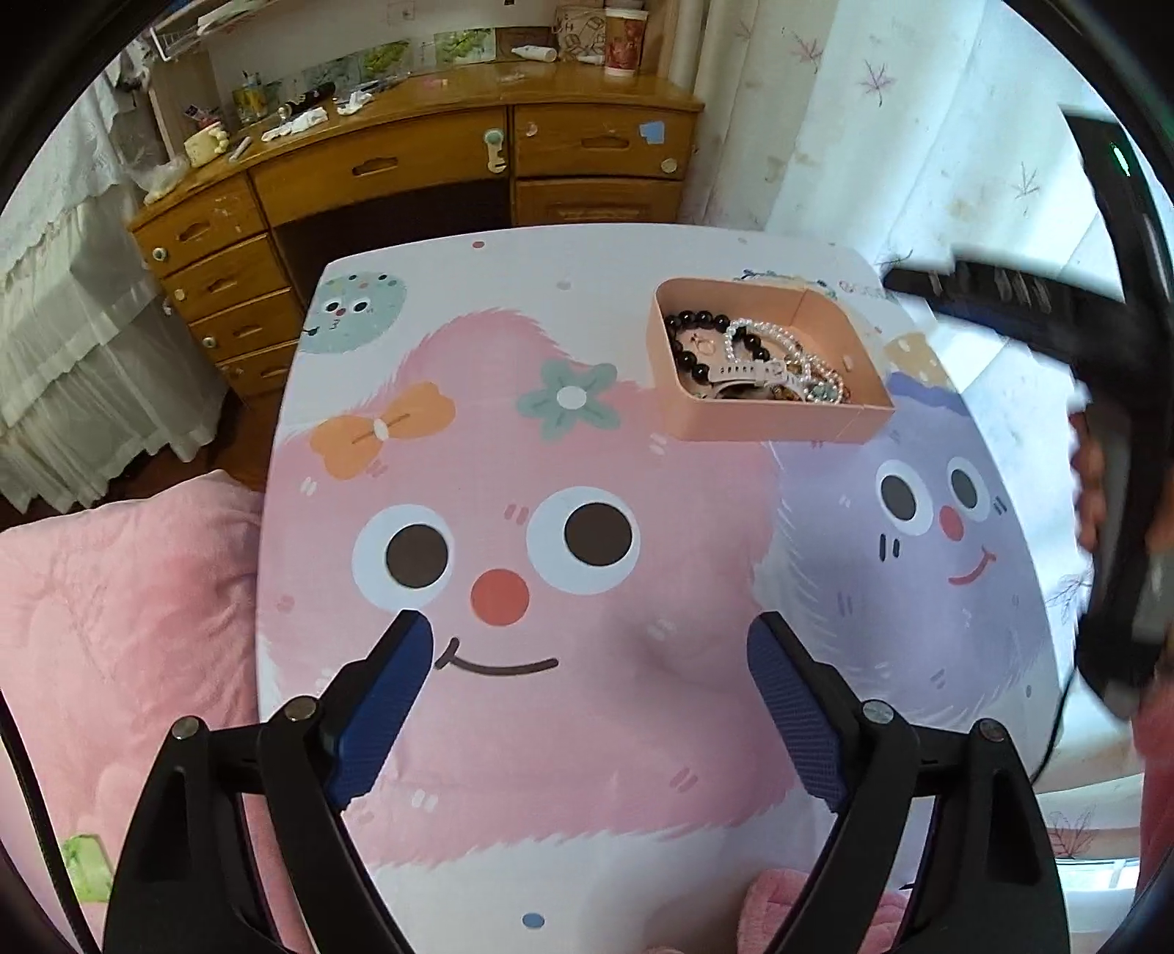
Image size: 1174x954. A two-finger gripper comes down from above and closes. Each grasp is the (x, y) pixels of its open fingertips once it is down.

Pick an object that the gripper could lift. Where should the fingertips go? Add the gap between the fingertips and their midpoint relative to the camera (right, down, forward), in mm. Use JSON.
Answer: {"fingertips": [[626, 352], [683, 361]], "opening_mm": 43, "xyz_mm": [52, -105, 320]}

